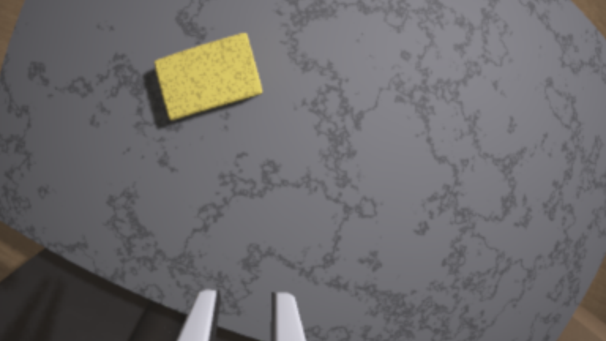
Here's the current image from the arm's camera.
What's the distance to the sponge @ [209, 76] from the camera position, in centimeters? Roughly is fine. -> 33 centimeters
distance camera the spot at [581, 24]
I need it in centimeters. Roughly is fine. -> 40 centimeters
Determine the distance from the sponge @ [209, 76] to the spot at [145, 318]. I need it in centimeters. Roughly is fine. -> 53 centimeters
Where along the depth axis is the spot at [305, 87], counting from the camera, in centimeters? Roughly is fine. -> 38 centimeters
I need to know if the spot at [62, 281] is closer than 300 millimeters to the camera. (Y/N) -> N
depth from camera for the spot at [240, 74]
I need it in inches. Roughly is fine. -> 13 inches
